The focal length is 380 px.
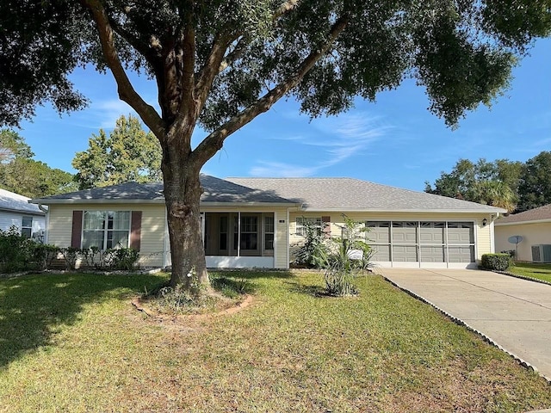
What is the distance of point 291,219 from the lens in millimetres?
16391

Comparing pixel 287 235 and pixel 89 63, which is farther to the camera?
pixel 287 235

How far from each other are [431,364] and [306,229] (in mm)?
11062

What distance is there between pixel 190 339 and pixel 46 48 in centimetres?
822

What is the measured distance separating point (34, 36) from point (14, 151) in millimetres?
31199

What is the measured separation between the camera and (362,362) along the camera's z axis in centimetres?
472

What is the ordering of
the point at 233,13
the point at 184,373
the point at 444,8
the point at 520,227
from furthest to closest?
the point at 520,227 → the point at 444,8 → the point at 233,13 → the point at 184,373

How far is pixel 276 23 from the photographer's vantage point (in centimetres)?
837

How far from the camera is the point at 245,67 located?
1100cm

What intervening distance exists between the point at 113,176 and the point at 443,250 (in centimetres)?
3036

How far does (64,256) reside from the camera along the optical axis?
13.1 m

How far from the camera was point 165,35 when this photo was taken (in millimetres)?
8305

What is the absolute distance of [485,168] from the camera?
41625mm

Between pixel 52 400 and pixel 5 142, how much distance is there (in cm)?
3738

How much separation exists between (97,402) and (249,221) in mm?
13711

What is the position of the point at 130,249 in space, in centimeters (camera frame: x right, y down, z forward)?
(-515, 151, 1337)

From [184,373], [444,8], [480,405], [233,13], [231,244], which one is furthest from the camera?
[231,244]

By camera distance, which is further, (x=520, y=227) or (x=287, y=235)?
(x=520, y=227)

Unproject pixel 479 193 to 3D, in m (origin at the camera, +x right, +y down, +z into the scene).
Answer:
(15.41, -1.01, 28.38)

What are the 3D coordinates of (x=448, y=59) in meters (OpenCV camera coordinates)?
(4.09, -3.48, 8.92)

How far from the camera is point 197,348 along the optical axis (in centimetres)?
520

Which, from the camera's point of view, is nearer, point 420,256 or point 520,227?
point 420,256

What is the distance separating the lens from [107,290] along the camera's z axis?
875cm
